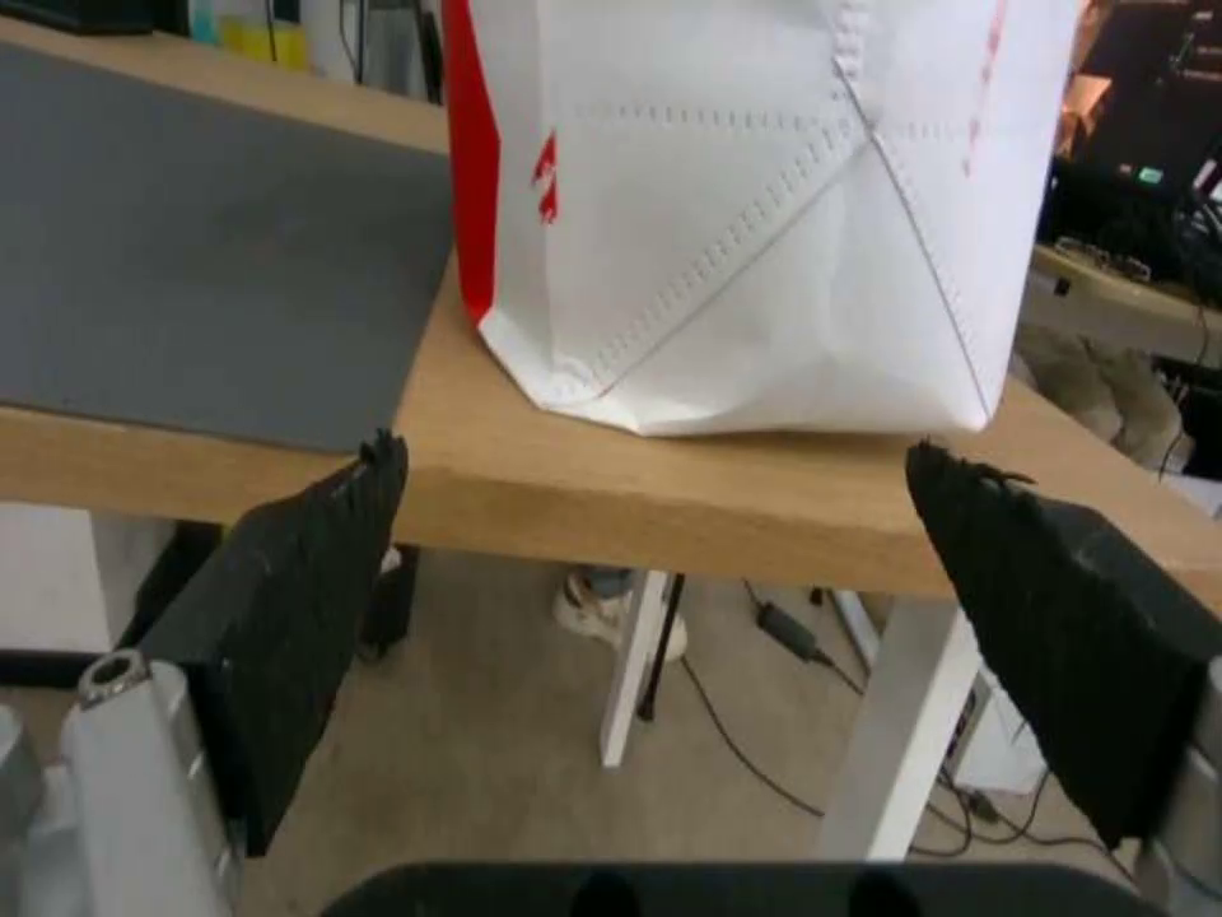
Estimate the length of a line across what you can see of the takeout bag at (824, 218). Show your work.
True size ≈ 21.6 cm
Edges: (455, 218), (1038, 218)
Apparent size = 1038 - 455 = 583 px
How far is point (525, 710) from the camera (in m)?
1.139
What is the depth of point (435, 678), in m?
1.132
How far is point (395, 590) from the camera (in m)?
1.158
